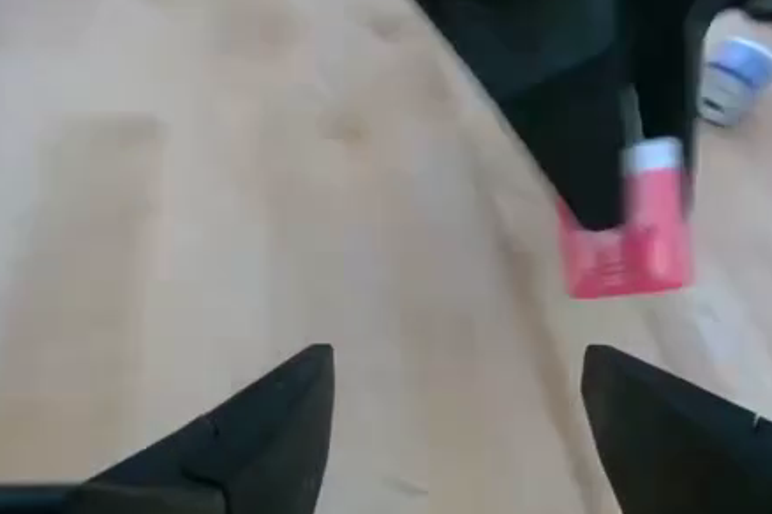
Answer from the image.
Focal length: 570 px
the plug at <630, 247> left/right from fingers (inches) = 1.6 to the right
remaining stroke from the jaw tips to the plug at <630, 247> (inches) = 1.0
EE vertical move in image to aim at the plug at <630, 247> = up
